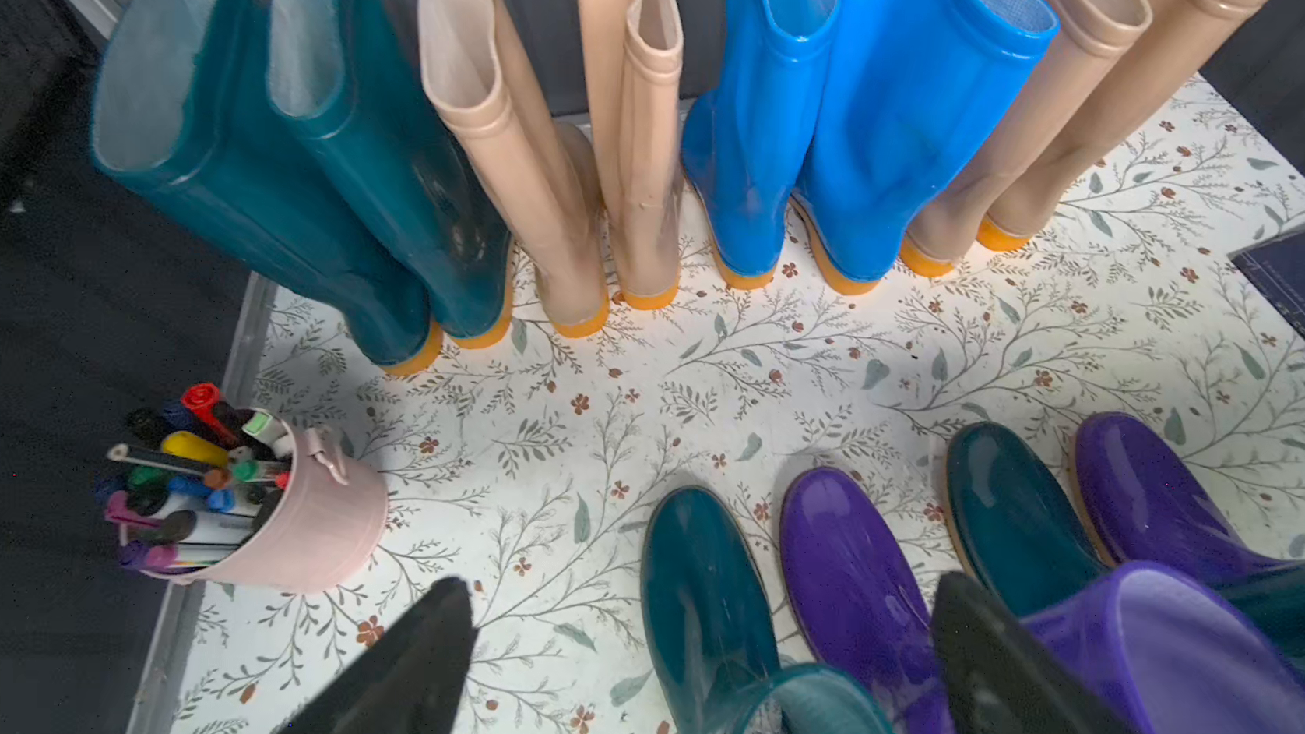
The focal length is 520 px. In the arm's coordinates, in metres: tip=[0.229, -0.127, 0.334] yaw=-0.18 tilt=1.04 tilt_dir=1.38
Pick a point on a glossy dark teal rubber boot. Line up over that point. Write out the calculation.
Glossy dark teal rubber boot: at (696, 629)
Spot straight below the gripper: (691, 640)
Error right in the picture ≈ 0.003 m
Error up in the picture ≈ 0.006 m
Picture right, in the arm's axes = (cos(yaw), sin(yaw)) = (cos(-0.18), sin(-0.18)) = (0.984, -0.179)
Picture up, in the arm's axes = (-sin(yaw), cos(yaw)) = (0.179, 0.984)
Move = error right * picture right + error up * picture up = 0.003 * (0.984, -0.179) + 0.006 * (0.179, 0.984) = (0.004, 0.005) m
Goal = tip + move = (0.229, -0.127) + (0.004, 0.005) = (0.233, -0.122) m
Length of the move = sqrt(0.004^2 + 0.005^2) = 0.006 m
Lined up to begin with (within 0.02 m)? 0.006 < 0.02, so yes
